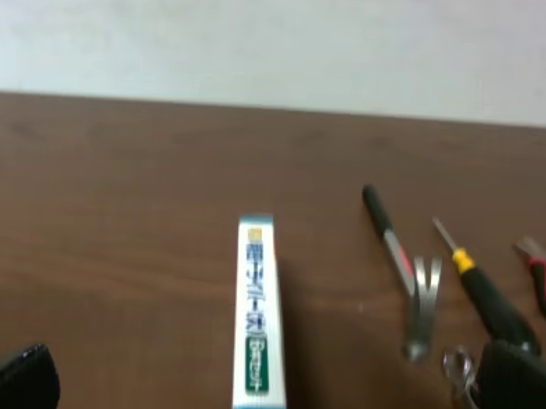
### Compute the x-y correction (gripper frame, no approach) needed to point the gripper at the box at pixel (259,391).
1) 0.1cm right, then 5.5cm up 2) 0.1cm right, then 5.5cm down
2)

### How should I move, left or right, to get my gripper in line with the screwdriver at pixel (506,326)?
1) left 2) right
2)

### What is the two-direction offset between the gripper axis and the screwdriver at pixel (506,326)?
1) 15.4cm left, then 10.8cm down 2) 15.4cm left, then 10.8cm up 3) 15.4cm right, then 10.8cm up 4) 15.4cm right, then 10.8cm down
4)

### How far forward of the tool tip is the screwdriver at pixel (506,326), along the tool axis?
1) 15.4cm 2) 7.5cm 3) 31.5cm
1)

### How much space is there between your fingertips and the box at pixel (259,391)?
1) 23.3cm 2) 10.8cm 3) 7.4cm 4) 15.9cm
3)

